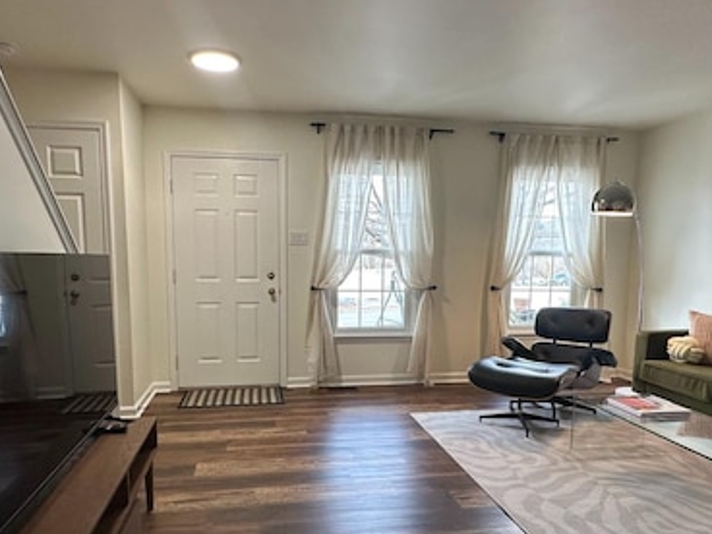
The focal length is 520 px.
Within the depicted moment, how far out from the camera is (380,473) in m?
2.82

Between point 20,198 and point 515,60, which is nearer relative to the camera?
point 20,198

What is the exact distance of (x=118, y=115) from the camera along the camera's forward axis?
3663 mm

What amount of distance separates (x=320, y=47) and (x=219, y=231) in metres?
1.91

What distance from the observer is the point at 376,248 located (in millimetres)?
4833

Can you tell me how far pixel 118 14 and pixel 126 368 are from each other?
2.29m

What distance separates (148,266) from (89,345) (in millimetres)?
2517

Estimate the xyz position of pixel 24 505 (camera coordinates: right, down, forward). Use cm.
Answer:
(-91, 66, 133)

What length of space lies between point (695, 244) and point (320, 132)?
11.0 ft

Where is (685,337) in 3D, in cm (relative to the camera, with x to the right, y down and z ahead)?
(246, 55, 396)

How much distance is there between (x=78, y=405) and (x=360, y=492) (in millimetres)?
1449

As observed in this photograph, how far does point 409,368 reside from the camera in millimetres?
4865

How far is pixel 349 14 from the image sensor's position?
2.80m

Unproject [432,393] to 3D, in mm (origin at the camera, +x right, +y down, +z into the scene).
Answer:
(673, 1150, 4567)

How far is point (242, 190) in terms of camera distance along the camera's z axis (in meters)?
4.55

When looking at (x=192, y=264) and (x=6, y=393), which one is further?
(x=192, y=264)

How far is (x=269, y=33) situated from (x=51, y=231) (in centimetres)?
163

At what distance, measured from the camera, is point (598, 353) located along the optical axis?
3.92 meters

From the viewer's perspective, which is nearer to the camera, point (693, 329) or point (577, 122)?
point (693, 329)

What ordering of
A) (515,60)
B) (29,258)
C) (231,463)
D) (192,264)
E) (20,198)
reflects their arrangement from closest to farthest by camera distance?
(29,258)
(20,198)
(231,463)
(515,60)
(192,264)

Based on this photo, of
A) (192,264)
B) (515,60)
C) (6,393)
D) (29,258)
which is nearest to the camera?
(6,393)

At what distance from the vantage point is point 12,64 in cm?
347

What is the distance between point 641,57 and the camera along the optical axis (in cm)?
340
